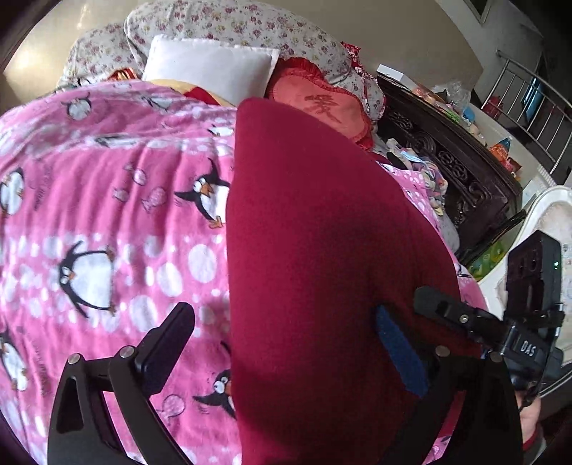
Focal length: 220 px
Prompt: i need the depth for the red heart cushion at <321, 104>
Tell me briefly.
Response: The red heart cushion at <321, 104> sits 0.594 m from the camera.

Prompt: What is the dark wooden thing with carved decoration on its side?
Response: A piece of carved furniture

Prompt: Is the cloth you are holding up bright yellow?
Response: No, it's dark red.

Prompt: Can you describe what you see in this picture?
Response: Black gripper fingers hold up a dark red piece of cloth over a bed with a pink penguin-patterned cover, with pillows and a carved dark wooden piece of furniture behind it.

